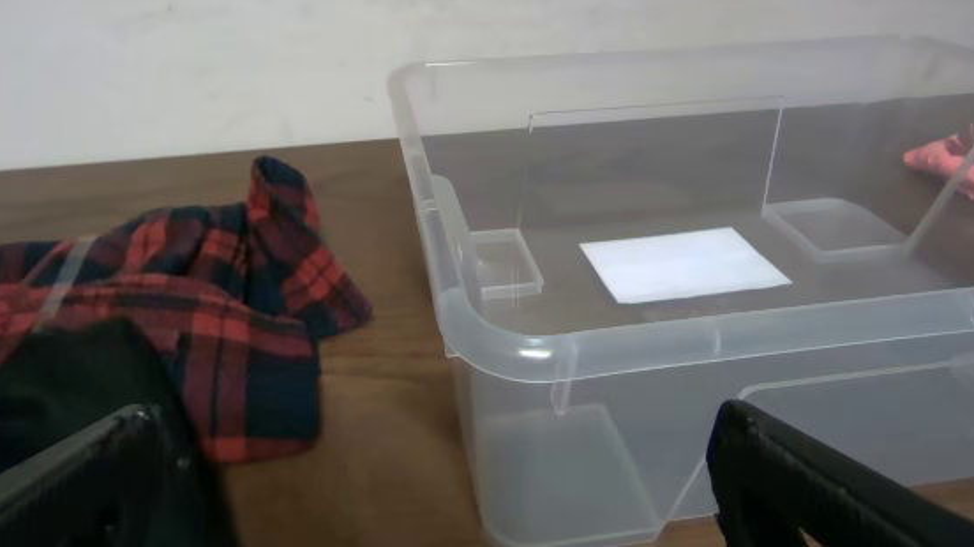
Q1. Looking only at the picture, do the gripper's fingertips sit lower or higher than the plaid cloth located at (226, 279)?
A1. lower

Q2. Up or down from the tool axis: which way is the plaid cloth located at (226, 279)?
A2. down

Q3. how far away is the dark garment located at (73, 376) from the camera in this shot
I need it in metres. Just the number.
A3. 0.251

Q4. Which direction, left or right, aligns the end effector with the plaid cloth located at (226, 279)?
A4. left

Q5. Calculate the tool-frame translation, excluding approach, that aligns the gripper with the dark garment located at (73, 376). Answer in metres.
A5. left: 0.155 and down: 0.096

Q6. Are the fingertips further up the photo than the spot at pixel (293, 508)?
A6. yes

